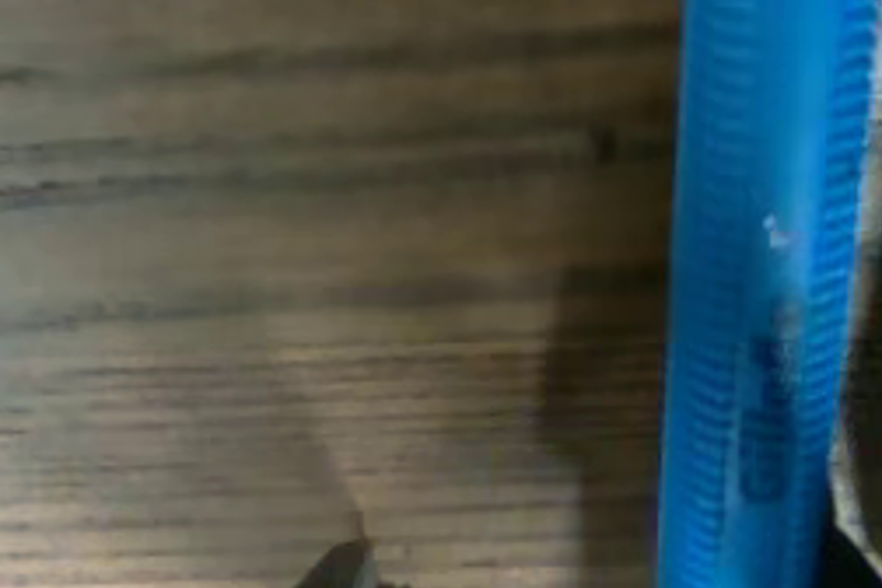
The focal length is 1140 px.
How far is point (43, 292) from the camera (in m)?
0.084
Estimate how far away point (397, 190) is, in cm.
8.0
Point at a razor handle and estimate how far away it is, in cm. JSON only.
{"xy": [789, 155], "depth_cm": 6.3}
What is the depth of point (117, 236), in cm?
8.2
